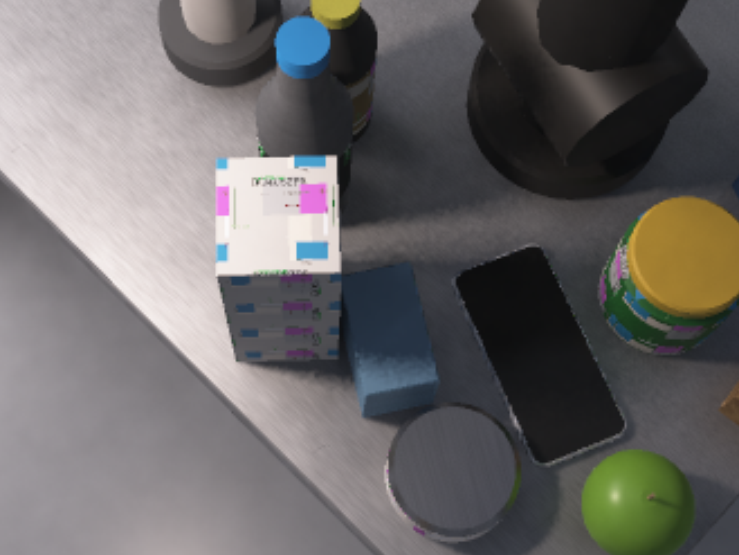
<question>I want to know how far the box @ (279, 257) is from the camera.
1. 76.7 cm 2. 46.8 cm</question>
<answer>1. 76.7 cm</answer>
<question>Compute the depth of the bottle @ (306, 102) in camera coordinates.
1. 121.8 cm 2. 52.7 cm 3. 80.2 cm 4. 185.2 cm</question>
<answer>3. 80.2 cm</answer>
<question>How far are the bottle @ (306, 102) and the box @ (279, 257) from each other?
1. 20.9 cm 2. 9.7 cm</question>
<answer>2. 9.7 cm</answer>
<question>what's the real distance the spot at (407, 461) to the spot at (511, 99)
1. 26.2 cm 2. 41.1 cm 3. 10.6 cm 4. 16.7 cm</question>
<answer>1. 26.2 cm</answer>
